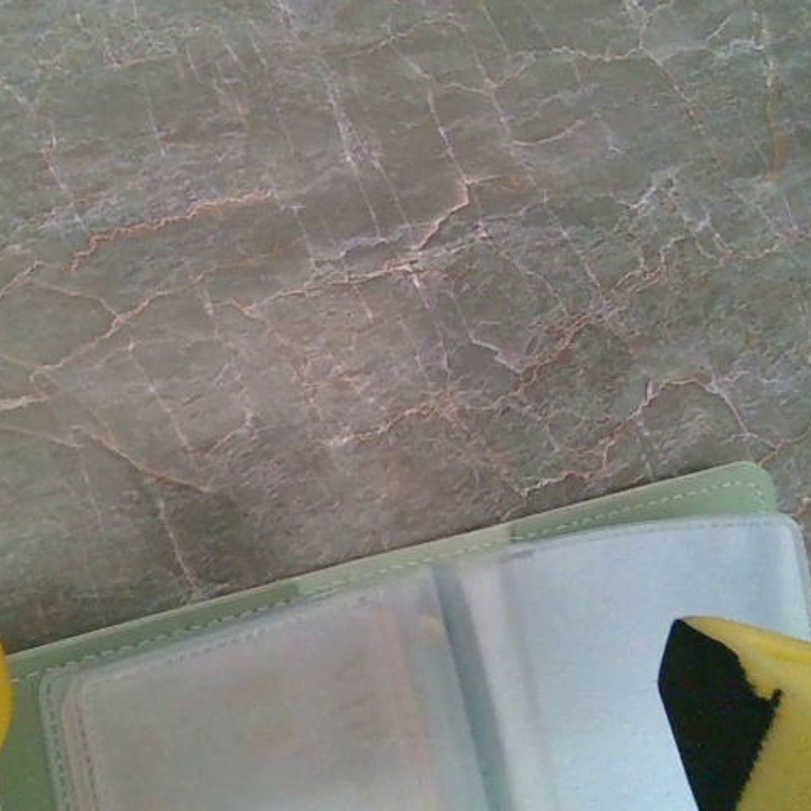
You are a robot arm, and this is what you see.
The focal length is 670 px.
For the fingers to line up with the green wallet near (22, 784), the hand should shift 53 mm to the left.
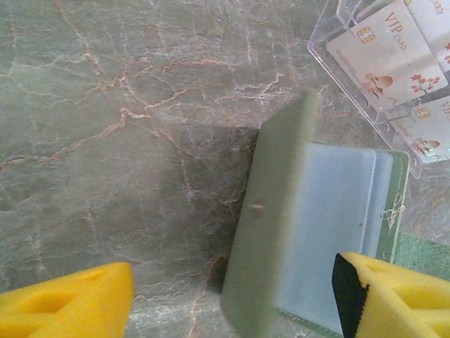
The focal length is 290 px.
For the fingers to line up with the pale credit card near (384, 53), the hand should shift 111 mm to the right.
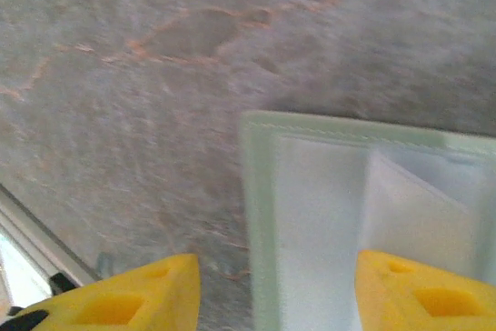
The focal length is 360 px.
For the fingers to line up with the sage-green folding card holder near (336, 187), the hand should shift 18 mm to the right.
